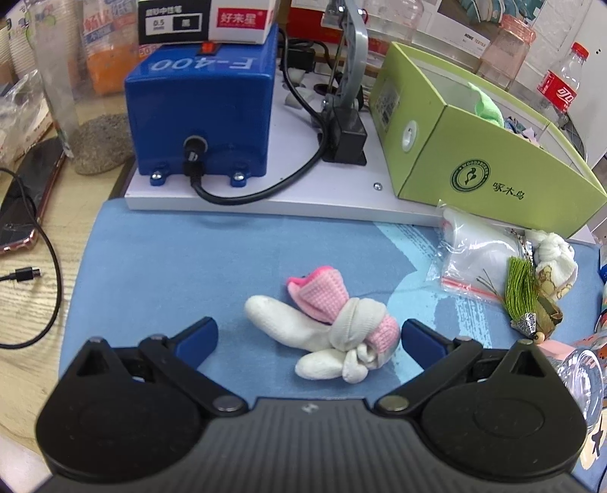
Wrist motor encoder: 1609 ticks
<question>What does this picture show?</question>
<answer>A black gripper reaches over a blue mat towards a knotted bundle of pink and white fabric, with a blue device, a green box and other clutter around it.</answer>
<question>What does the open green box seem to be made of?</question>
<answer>Cardboard or stiff paperboard</answer>
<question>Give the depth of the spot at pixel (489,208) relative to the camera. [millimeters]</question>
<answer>around 215 mm</answer>
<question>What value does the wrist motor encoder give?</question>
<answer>The wrist motor encoder reads 1609 ticks.</answer>
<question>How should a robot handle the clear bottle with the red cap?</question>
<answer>Grip it gently around its body so that it isn't crushed or knocked over.</answer>
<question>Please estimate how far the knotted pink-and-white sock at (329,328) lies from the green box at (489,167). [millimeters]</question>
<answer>around 167 mm</answer>
